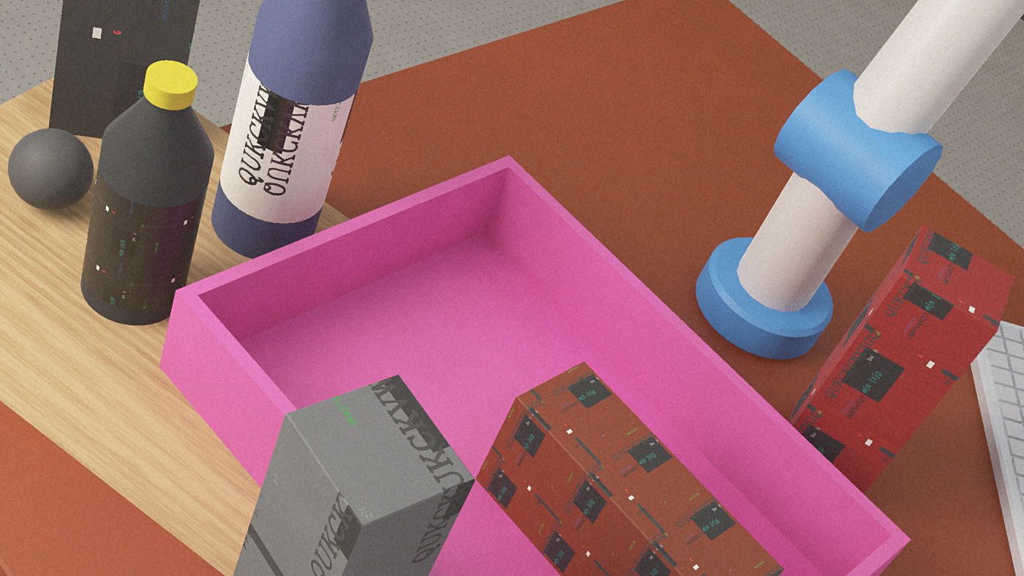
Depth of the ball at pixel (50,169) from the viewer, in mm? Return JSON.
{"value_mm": 972}
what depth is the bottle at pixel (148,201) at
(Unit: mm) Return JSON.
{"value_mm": 885}
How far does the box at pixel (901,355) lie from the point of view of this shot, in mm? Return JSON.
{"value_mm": 966}
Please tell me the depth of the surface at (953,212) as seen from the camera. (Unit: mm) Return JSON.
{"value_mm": 1358}
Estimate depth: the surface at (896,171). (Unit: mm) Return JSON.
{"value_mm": 1000}
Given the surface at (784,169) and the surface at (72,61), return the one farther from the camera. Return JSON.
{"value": "surface at (784,169)"}
